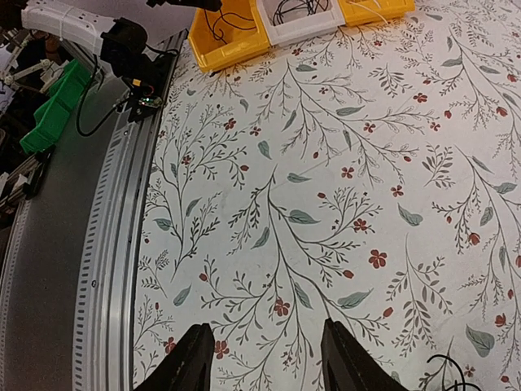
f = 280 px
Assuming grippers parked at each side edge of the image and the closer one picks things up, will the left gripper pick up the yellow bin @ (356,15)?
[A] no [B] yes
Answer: [A]
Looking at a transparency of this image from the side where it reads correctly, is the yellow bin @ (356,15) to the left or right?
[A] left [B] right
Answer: [B]
